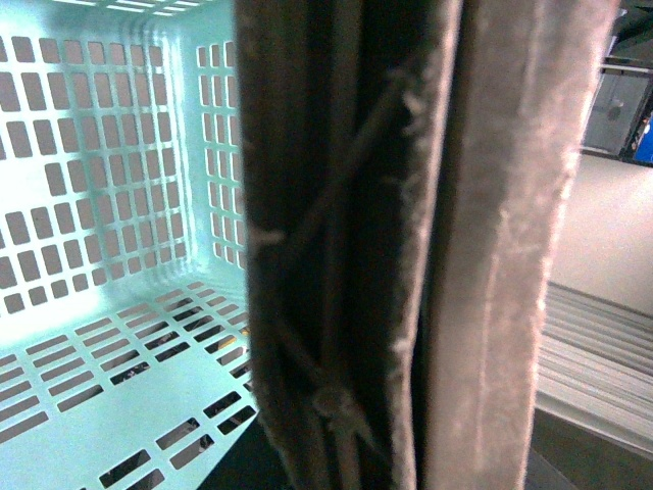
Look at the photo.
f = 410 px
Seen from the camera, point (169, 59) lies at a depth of 0.298 m.
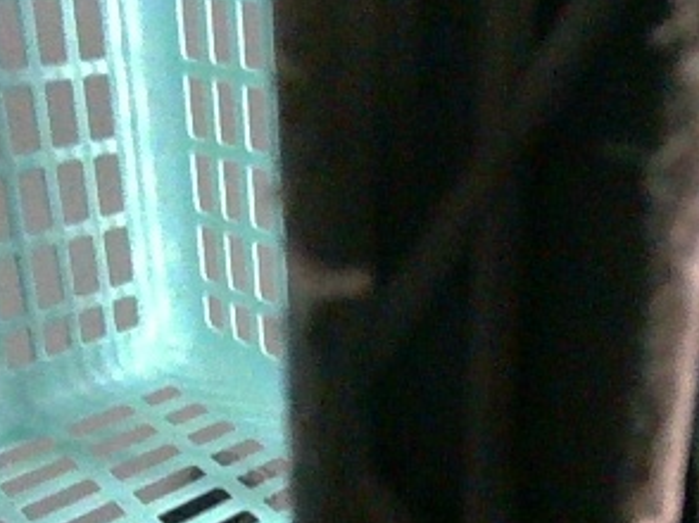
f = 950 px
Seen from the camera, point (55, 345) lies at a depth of 0.349 m.
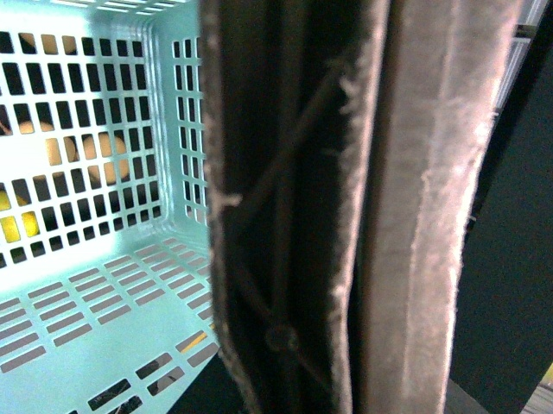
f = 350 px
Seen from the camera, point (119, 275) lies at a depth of 0.312 m.
